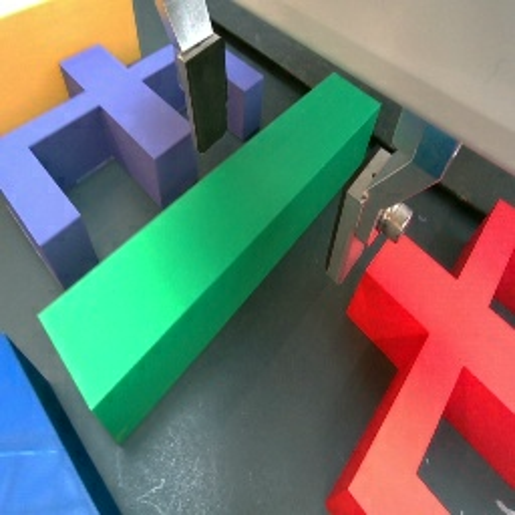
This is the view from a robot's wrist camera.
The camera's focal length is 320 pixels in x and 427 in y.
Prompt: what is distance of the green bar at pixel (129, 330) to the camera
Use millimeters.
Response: 115 millimeters.

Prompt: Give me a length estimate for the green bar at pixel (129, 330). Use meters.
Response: 0.194 meters.

